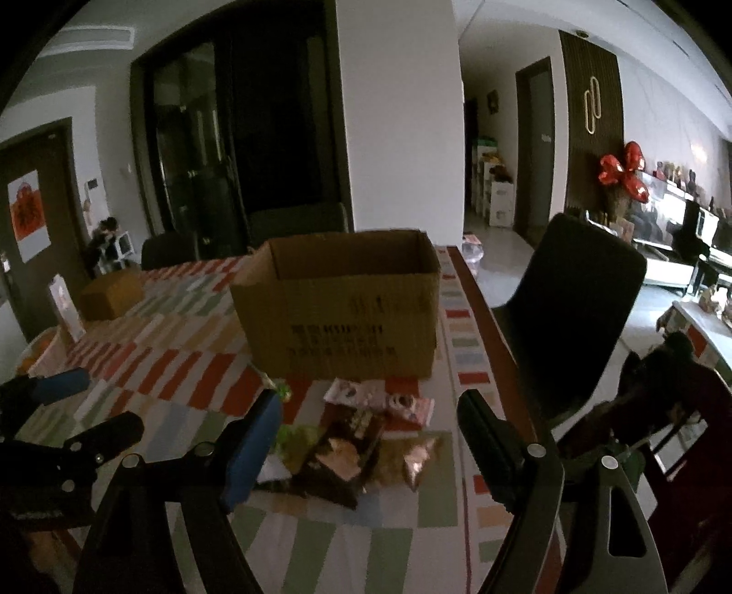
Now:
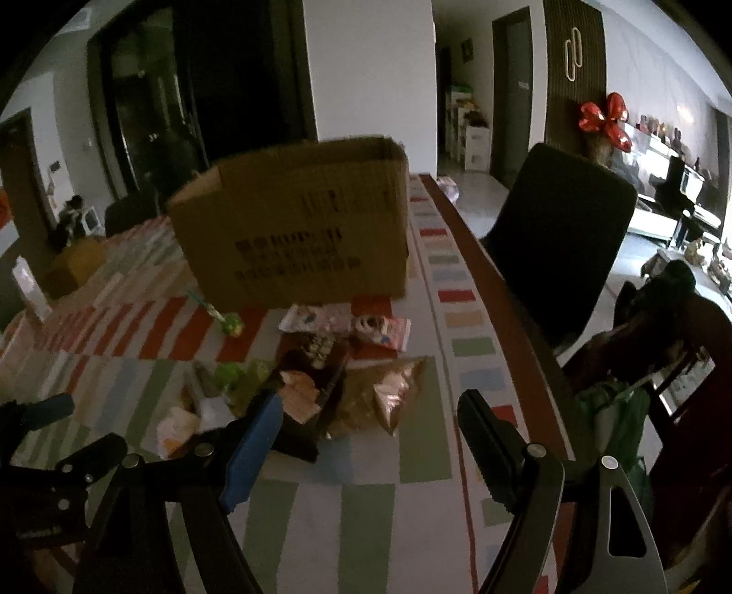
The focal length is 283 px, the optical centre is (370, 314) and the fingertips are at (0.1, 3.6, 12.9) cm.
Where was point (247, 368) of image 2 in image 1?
[295, 431]
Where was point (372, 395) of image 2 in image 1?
[402, 463]
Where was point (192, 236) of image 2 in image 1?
[252, 314]
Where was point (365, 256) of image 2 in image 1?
[400, 347]
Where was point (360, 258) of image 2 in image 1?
[396, 348]
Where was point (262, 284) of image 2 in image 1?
[310, 359]
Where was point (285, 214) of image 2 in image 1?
[336, 310]
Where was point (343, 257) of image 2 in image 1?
[382, 346]
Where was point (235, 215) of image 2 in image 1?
[294, 305]
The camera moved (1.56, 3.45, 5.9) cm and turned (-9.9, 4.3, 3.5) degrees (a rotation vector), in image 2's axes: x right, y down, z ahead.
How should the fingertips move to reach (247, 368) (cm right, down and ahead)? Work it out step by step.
In image 1: (295, 431)
Lens distortion: too large to triangulate
Estimated depth ~ 24.8 cm
Right of the camera ~ -11.7 cm
Down from the camera ~ 5.1 cm
Offset = (right, down, depth) - fingertips = (-11.7, 5.1, 24.8) - (0.1, 3.6, 12.9) = (-11.8, 1.5, 11.9) cm
Would closing now pinch that exact spot? no
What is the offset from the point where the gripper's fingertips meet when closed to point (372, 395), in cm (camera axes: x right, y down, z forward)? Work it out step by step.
In image 1: (402, 463)
Lens distortion: too large to triangulate
Estimated depth ~ 18.6 cm
Right of the camera ~ 0.2 cm
Down from the camera ~ 5.5 cm
Offset = (right, down, depth) - fingertips = (0.2, 5.5, 18.6) - (0.1, 3.6, 12.9) = (0.1, 1.9, 5.7) cm
Would closing now pinch that exact spot? no
